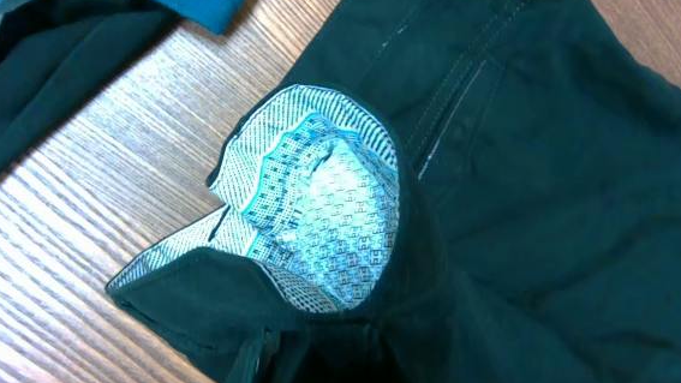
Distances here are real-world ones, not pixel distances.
dist the point at <423, 39> to the point at <178, 379>: 9.5 inches
the point at <525, 327> observed depth: 10.0 inches
the point at <613, 118> minus the point at <58, 261> depth: 2.5 inches
